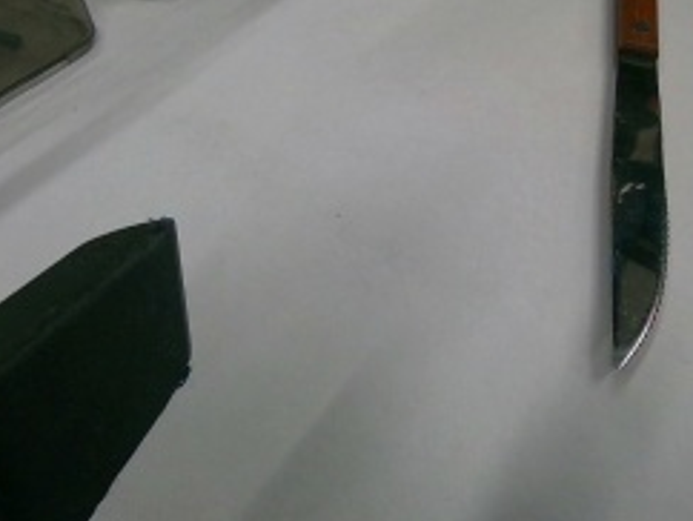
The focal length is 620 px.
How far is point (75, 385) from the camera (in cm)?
6.6
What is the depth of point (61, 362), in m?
0.063
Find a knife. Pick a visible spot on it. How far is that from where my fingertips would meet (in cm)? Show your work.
Where the fingertips would meet: at (488, 235), depth: about 11.2 cm
Knife: at (634, 130), depth: about 17.5 cm
Forward = object depth - fingertip depth = 17.5 - 11.2 = 6.3 cm
Right of the fingertips: about 4.7 cm
Down from the fingertips: about -2.6 cm
Distance = sqrt(forward^2 + right^2 + down^2) = sqrt(6.3^2 + 4.7^2 + (-2.6)^2) = 8.3 cm
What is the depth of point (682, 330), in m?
0.143
